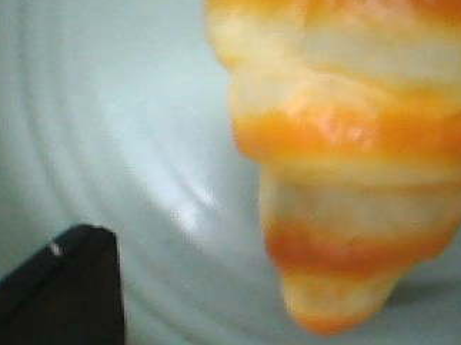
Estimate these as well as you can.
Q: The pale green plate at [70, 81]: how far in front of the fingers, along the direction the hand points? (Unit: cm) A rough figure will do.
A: about 6 cm
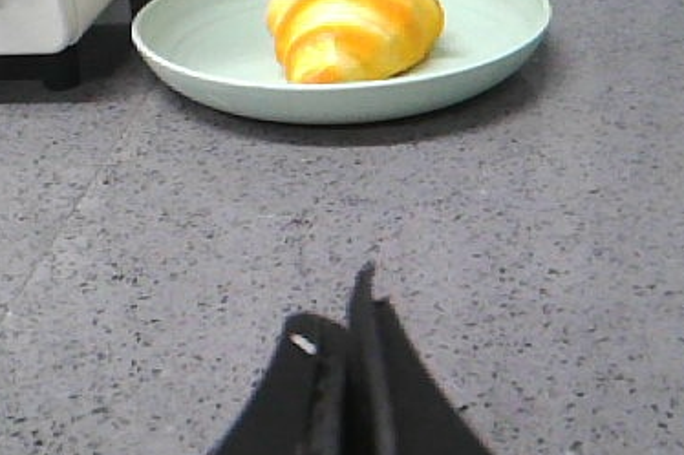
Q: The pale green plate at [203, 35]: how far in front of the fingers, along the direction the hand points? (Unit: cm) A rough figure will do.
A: about 35 cm
